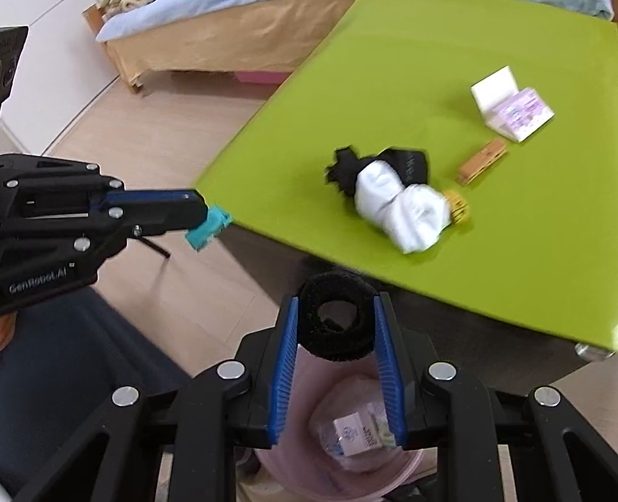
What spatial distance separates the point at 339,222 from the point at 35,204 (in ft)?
0.72

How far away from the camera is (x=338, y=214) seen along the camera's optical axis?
0.29 metres

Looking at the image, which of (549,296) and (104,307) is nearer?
(549,296)

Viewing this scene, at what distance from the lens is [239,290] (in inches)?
29.72

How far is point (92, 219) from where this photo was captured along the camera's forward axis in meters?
0.14

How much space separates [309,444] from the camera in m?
0.50

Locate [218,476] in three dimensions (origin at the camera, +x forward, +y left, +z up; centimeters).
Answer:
(4.9, 1.6, -3.9)

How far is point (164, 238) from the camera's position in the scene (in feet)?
2.98

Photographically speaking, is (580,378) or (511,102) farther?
(580,378)

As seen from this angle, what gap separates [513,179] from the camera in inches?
10.15

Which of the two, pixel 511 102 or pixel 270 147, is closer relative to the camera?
pixel 511 102

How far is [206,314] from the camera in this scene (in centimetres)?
74.8

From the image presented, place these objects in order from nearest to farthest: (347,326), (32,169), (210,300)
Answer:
(347,326) < (32,169) < (210,300)

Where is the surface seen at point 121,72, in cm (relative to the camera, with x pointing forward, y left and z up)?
(138.2, 94.3, 84.6)

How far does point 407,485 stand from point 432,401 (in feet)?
1.61

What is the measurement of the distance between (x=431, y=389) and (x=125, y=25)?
1.55 meters

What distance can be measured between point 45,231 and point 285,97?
1.155 ft

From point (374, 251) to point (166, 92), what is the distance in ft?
5.03

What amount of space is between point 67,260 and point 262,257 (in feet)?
0.83

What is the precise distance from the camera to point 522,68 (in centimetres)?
32.7

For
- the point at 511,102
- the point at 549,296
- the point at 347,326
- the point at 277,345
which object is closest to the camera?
the point at 277,345

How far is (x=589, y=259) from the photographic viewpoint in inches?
8.01

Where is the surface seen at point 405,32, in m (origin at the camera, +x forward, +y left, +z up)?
(0.426, -0.138, 0.316)
